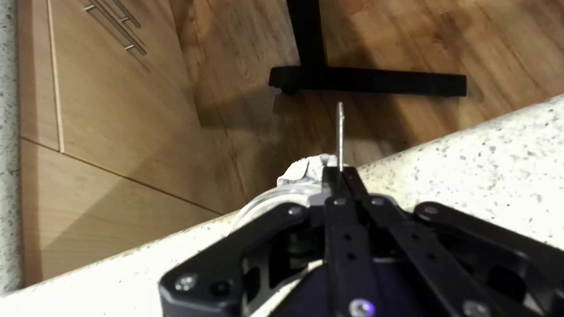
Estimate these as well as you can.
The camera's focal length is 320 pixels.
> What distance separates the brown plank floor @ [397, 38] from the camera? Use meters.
1.261
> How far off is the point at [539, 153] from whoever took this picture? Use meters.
0.229
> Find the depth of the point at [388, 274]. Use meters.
0.091
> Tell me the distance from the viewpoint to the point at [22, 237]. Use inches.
12.2
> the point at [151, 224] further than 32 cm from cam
yes
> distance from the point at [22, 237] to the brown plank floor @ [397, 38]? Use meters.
1.298
